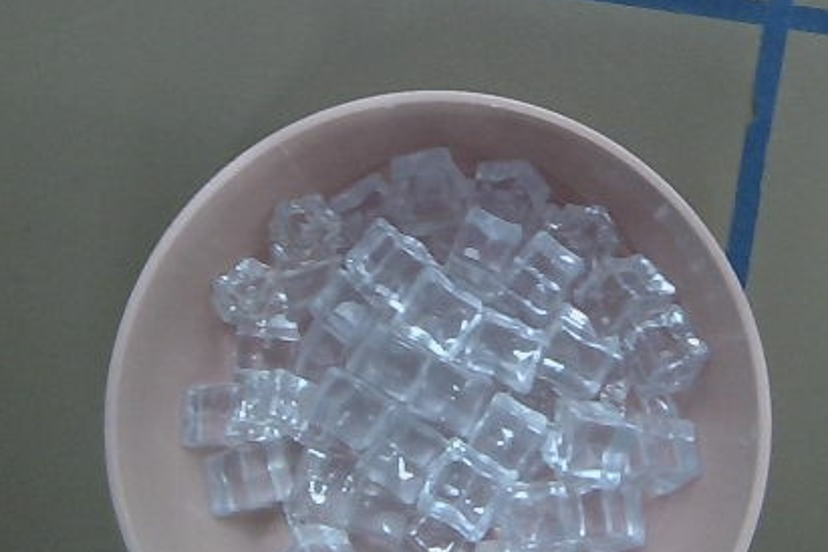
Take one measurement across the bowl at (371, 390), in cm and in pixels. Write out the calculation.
Real size ≈ 19.9 cm
Edge pixels: (107, 390), (766, 390)
Size in pixels = 766 - 107 = 659 px
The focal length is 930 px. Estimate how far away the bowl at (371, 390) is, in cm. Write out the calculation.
Distance from the camera = focal length * real size / size in pixels = 930 * 19.9 / 659 = 28.1 cm
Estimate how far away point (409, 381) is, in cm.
32.1
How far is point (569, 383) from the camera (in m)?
0.323
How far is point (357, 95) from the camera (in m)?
0.383
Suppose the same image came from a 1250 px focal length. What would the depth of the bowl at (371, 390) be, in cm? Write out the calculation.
Distance from the camera = focal length * real size / size in pixels = 1250 * 19.9 / 659 = 37.7 cm
